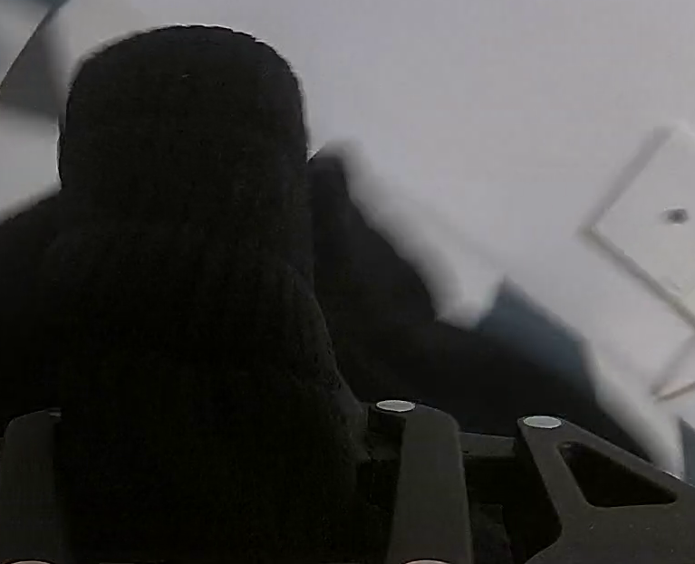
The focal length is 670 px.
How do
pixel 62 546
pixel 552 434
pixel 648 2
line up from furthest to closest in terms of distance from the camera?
1. pixel 648 2
2. pixel 552 434
3. pixel 62 546

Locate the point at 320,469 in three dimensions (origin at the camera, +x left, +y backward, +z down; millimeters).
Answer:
(3, -84, 24)

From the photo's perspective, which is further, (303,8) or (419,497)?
(303,8)

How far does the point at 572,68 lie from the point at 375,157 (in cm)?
15.7

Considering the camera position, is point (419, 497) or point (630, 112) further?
point (630, 112)

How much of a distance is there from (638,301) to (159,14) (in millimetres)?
425

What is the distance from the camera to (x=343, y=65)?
464mm

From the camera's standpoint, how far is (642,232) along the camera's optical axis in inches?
18.20

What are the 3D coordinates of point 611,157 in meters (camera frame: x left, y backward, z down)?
(-0.186, -0.445, -0.081)

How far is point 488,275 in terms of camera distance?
0.515 metres

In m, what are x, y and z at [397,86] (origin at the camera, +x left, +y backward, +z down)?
(-0.037, -0.462, -0.135)

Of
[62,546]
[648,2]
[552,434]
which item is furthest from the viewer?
[648,2]

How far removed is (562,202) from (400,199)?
12.0 centimetres

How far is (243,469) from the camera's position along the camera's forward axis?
3.23 inches

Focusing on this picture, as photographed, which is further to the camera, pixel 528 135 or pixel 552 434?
pixel 528 135

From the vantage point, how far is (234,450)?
3.24 inches

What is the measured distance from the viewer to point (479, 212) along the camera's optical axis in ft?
1.615

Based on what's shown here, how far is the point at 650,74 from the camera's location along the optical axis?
0.412m

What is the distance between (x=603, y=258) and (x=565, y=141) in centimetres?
9.4

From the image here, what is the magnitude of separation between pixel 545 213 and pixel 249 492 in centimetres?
43.1

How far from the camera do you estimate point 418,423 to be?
9.2 cm

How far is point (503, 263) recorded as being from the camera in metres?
0.507
